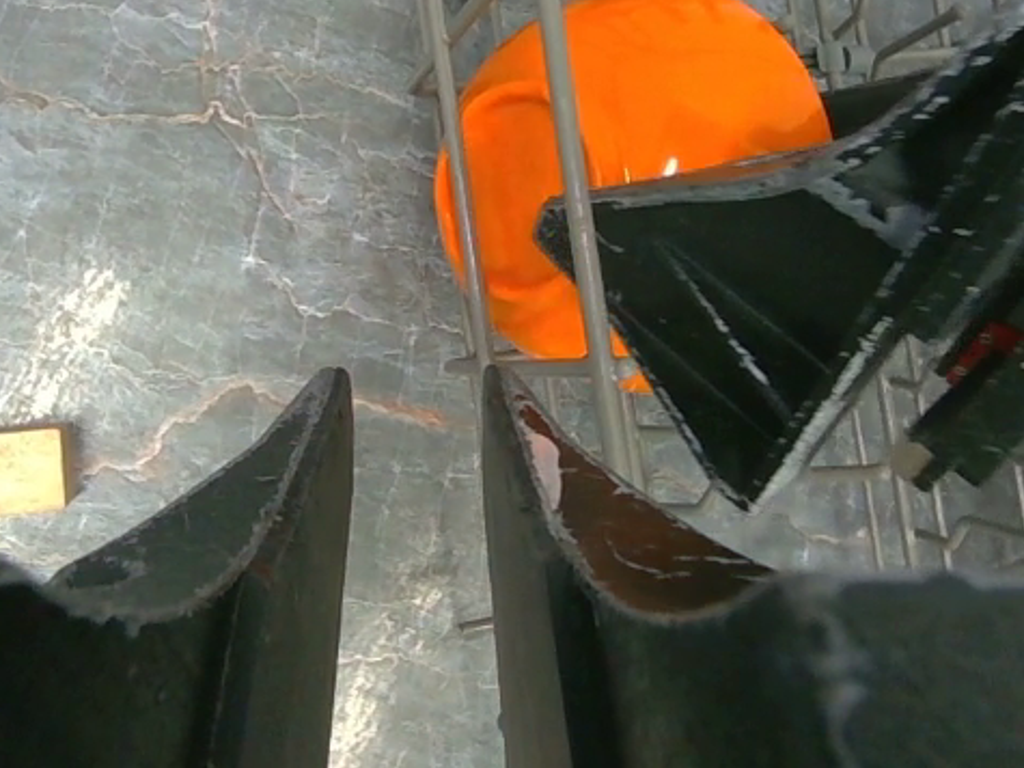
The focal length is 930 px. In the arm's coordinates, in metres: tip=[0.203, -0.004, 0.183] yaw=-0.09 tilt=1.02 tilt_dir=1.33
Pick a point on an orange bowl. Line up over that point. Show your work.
Orange bowl: at (688, 72)
Where the gripper would land: (291, 389)
Gap right in the image ≈ 0.082 m
Gap up in the image ≈ 0.077 m
Image right, in the arm's axes = (cos(yaw), sin(yaw)) = (cos(-0.09), sin(-0.09)) = (0.996, -0.090)
Image up, in the arm's axes = (-sin(yaw), cos(yaw)) = (0.090, 0.996)
Move = gap right × image right + gap up × image up = 0.082 × (0.996, -0.090) + 0.077 × (0.090, 0.996) = (0.089, 0.069) m
Goal = tip + move = (0.203, -0.004) + (0.089, 0.069) = (0.292, 0.065) m
Distance to move = √(0.089² + 0.069²) = 0.113 m
Lined up before moving (within 0.02 m)? 0.113 ≥ 0.02, so no
